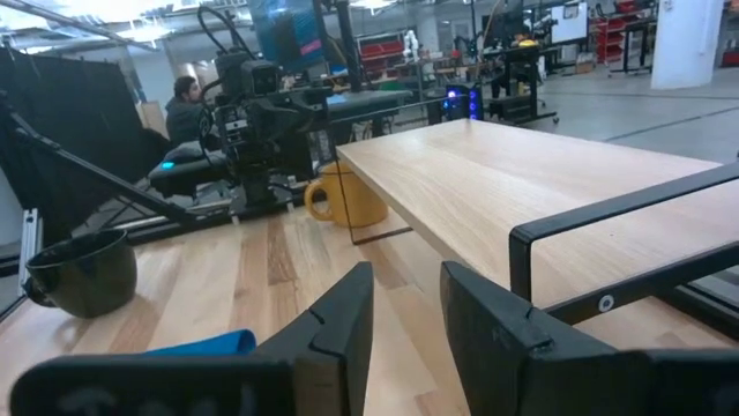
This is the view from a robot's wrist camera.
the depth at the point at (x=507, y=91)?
Depth: 463.2 cm.

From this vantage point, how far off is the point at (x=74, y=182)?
Around 67.2 cm.

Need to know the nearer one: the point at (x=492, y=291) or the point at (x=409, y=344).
Looks like the point at (x=492, y=291).

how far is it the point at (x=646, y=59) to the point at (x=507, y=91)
Somewhere around 276.1 cm.

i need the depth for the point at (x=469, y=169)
The camera is 30.9 cm from the point at (x=469, y=169).

